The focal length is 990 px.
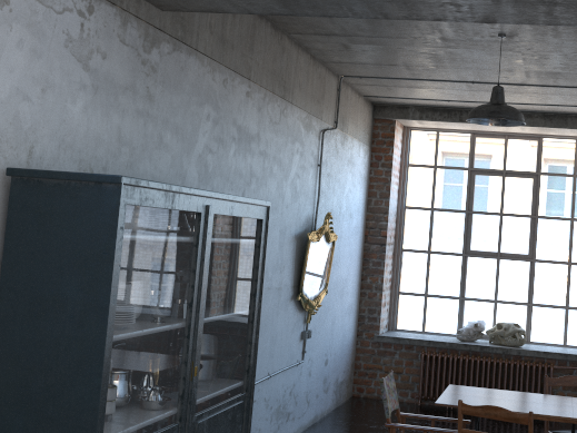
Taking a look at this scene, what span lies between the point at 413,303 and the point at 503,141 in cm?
259

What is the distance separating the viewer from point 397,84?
37.1ft

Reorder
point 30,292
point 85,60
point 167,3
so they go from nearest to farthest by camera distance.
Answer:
point 30,292 → point 85,60 → point 167,3

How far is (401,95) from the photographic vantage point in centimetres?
1218

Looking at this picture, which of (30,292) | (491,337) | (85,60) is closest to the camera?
(30,292)

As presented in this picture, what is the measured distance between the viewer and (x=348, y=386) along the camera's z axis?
42.5ft

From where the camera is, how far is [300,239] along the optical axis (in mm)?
10019

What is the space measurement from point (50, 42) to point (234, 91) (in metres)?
2.81

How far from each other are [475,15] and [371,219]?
7777 millimetres

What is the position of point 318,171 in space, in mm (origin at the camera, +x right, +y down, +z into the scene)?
(321, -475, 10515)

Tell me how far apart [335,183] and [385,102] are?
85.7 inches

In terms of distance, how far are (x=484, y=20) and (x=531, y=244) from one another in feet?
26.9

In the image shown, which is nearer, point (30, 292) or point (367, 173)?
point (30, 292)

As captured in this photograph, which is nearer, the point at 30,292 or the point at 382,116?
the point at 30,292

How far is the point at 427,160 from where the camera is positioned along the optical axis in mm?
13831

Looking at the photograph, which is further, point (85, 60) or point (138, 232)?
point (85, 60)

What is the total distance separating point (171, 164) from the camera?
261 inches

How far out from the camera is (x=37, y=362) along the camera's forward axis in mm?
4604

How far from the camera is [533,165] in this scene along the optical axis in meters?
13.4

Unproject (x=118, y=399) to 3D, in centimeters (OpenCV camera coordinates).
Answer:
(-79, 85, 479)

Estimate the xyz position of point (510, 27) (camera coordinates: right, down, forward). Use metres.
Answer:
(1.81, -1.54, 7.84)

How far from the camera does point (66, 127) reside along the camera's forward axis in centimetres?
524

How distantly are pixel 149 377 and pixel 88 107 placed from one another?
1489 mm
